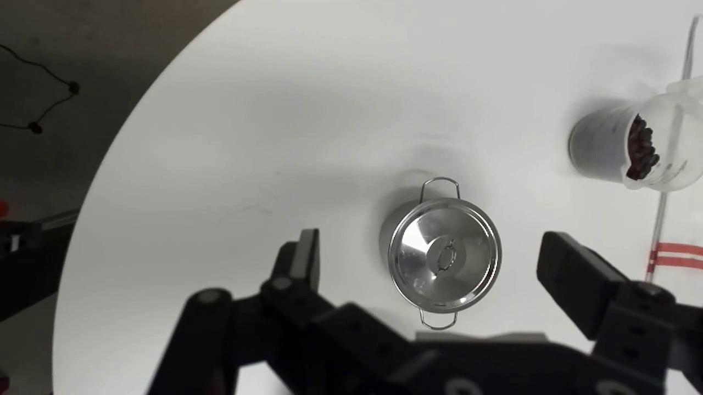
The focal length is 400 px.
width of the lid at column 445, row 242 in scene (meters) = 0.100
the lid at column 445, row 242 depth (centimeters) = 34.8
